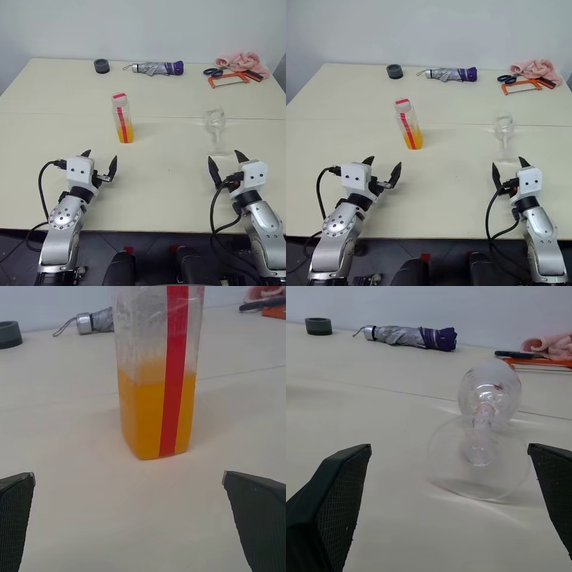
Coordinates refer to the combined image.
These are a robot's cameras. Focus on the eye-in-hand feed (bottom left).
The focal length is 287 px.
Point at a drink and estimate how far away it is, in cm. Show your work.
Pixel: (154, 413)
Edges: (117, 370), (196, 370)
Span in the image = 196 - 117 = 79 px
Actual span ≈ 5.6 cm
Distance from the camera = focal length × actual span / span in the image = 287 × 5.6 / 79 = 20.3 cm
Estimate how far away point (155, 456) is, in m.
0.21
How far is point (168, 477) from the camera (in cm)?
19.3
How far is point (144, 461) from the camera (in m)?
0.21
